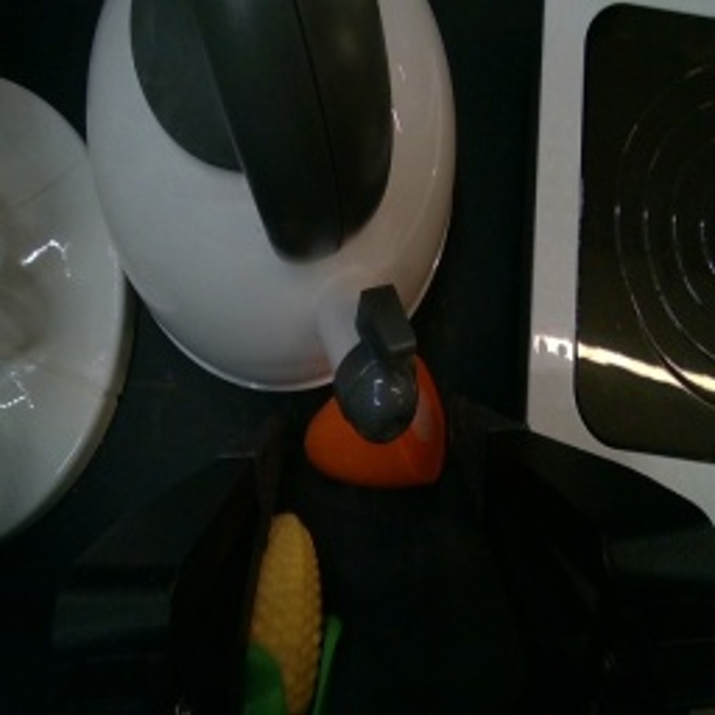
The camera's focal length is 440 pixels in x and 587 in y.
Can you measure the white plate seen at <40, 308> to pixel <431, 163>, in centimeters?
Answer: 14.2 cm
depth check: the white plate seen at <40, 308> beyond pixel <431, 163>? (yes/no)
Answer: yes
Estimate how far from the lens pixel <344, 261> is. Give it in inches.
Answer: 4.5 in
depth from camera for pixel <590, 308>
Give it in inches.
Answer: 5.6 in
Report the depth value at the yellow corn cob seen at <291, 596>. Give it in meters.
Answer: 0.125 m
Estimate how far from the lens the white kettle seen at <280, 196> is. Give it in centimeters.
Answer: 7.9 cm
